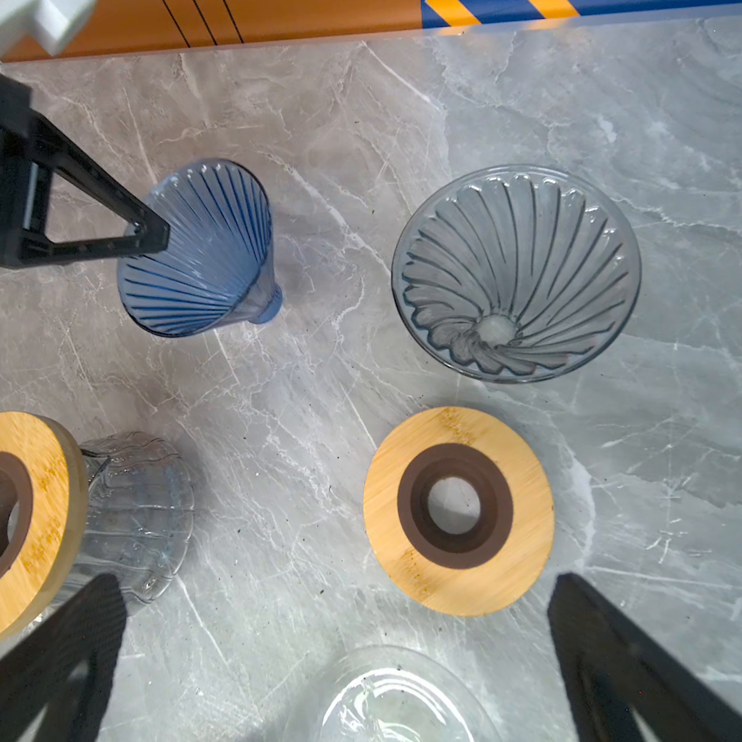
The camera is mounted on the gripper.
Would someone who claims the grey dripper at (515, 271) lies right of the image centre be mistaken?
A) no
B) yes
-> A
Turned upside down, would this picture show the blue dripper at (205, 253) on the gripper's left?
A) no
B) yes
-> A
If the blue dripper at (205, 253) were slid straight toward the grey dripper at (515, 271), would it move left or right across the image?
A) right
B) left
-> A
